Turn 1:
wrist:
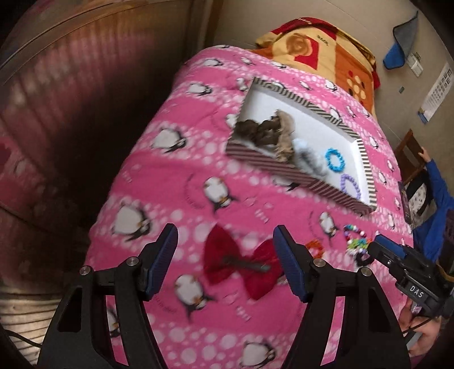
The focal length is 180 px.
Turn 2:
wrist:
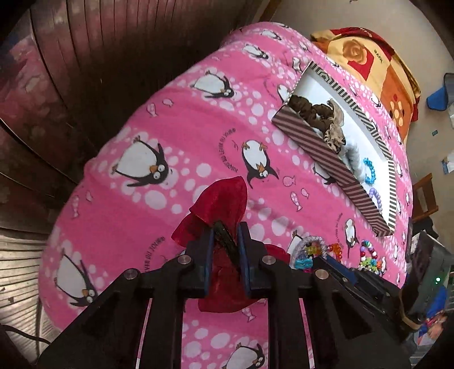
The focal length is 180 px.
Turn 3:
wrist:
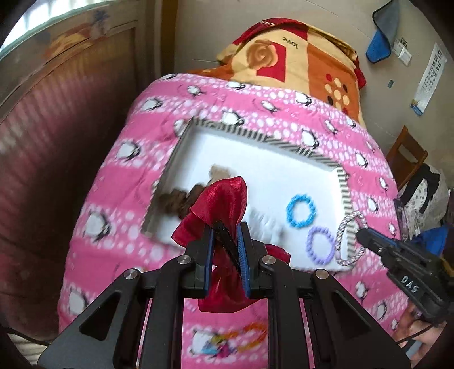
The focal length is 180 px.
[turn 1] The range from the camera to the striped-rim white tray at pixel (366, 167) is 32 centimetres.
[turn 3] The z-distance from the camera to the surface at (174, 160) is 27 centimetres.
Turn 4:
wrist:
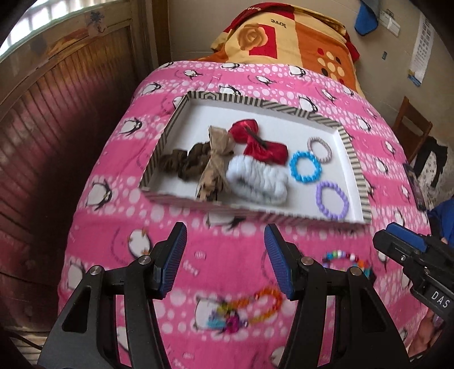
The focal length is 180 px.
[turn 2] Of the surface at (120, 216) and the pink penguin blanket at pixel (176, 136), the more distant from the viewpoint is the pink penguin blanket at pixel (176, 136).
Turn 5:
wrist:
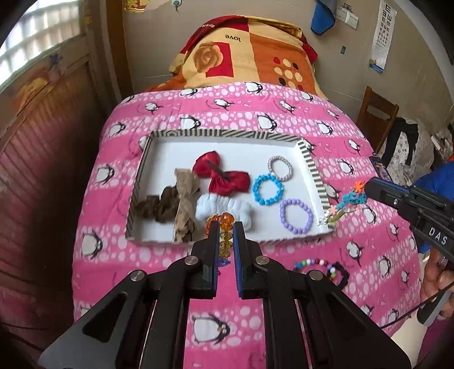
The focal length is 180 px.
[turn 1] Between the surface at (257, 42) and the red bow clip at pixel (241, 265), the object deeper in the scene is the surface at (257, 42).
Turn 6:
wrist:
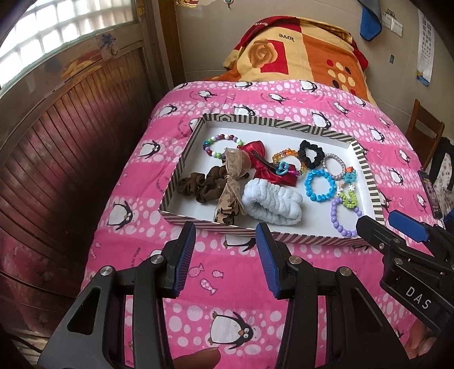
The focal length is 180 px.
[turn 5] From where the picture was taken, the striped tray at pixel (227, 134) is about 35 centimetres away.
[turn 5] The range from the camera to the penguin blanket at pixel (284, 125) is 42 centimetres.
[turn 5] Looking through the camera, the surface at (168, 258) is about 23 centimetres away.
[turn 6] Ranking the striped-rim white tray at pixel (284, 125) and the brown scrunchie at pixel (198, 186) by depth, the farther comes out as the striped-rim white tray.
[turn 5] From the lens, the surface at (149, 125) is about 37 centimetres away.
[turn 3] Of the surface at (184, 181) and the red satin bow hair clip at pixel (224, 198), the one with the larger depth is the surface at (184, 181).
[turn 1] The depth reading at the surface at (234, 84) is 35 centimetres.
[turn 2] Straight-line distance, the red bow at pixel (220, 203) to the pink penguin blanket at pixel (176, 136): 9 centimetres.
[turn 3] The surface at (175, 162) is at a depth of 27 centimetres.
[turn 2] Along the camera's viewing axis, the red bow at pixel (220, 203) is 12 centimetres out.
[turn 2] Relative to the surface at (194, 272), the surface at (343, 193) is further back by 16 centimetres.
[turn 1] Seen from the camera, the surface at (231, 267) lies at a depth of 18 centimetres.
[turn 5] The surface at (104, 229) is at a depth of 24 centimetres.
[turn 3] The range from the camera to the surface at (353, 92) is 45 centimetres.
